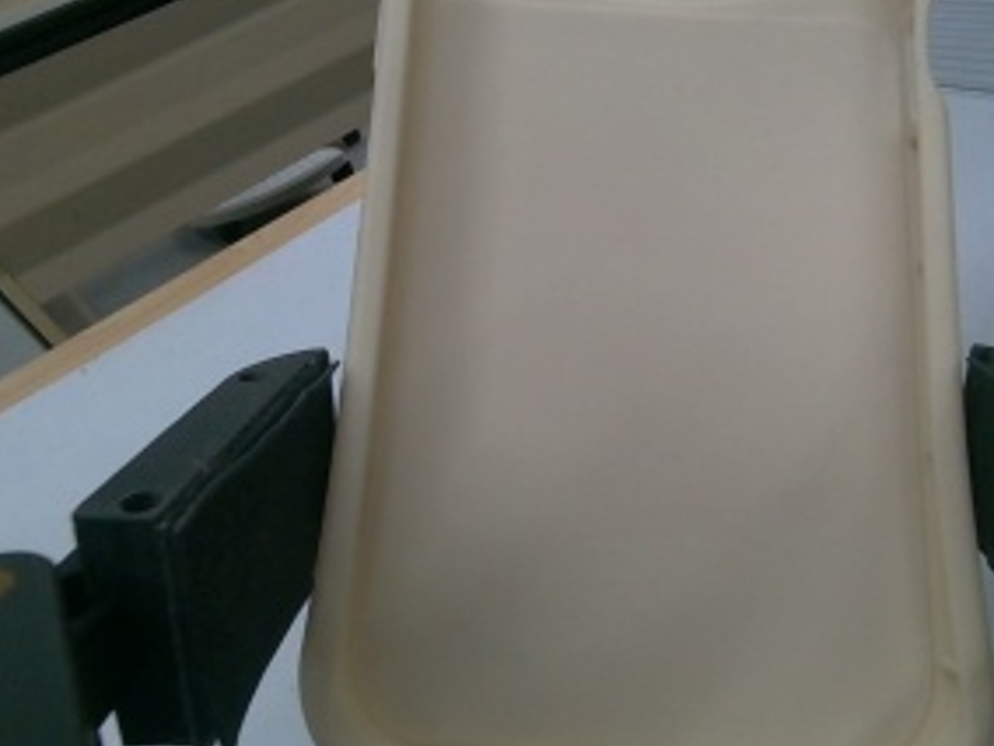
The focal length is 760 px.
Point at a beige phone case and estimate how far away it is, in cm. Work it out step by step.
Pixel: (652, 572)
Edge pixels: (351, 343), (957, 343)
Span in pixels = 957 - 351 = 606 px
Physical span ~ 7.6 cm
Distance = focal length * physical span / span in pixels = 760 * 7.6 / 606 = 9.5 cm
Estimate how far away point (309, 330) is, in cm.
33.8
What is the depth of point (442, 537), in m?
0.09
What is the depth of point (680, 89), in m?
0.12
